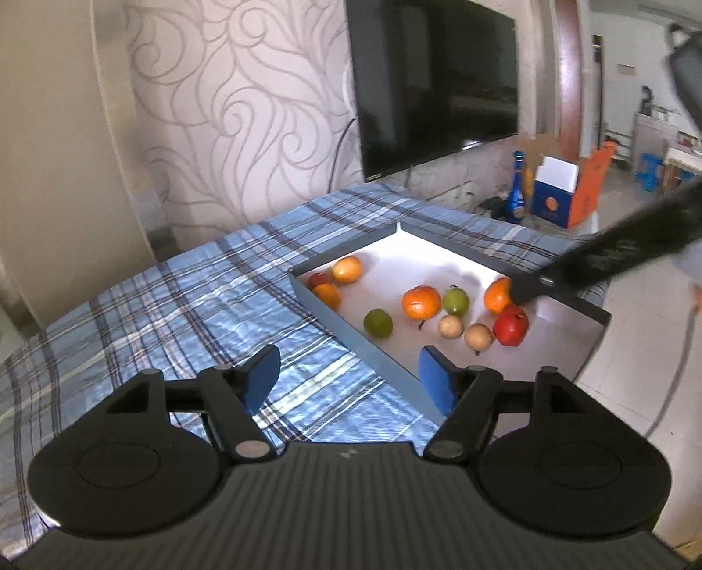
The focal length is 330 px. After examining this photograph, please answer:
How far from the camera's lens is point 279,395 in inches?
10.84

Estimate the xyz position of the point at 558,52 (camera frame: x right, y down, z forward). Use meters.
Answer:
(1.279, -1.371, 1.352)

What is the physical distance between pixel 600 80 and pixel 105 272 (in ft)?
14.947

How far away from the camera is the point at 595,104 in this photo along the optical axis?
2.491 meters

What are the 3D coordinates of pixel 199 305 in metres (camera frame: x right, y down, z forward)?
(-0.199, 0.039, 0.403)

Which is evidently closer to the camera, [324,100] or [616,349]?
[324,100]

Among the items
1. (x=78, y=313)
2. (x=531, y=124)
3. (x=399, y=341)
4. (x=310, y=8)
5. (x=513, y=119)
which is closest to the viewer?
(x=399, y=341)

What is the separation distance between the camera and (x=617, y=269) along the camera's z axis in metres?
0.188

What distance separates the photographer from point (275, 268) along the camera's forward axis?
45.9 centimetres

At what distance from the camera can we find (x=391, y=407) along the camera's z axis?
0.247 metres

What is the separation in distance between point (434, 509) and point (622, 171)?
434.6 centimetres

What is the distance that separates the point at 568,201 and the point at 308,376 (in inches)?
53.45

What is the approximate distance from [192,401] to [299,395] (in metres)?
0.200

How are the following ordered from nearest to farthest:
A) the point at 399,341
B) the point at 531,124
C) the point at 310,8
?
the point at 399,341, the point at 310,8, the point at 531,124

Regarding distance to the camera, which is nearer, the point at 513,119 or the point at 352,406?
the point at 352,406

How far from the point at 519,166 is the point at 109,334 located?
1.396 m

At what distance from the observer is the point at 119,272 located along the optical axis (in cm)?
49.4

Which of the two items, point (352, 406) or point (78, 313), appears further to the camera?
point (78, 313)

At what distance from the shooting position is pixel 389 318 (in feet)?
1.023

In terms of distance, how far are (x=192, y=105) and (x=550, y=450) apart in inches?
26.84

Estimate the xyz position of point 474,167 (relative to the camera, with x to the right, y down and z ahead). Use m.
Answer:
(0.505, -0.438, 1.217)

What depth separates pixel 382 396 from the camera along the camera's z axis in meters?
0.259

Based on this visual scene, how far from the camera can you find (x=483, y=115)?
3.287ft
